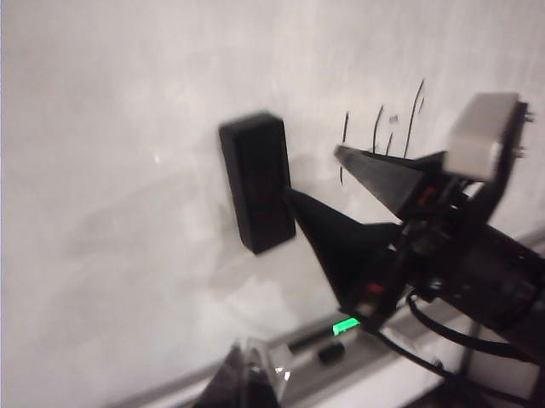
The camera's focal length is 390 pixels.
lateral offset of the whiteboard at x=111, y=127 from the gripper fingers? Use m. That's 0.113 meters left.
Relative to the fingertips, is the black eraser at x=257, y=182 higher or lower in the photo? The black eraser at x=257, y=182 is higher in the photo.
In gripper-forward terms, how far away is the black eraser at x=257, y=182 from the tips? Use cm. That'd be 24.4 centimeters.
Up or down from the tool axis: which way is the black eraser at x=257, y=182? The gripper should go down.
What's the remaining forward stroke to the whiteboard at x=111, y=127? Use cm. Something like 20.5 centimeters.
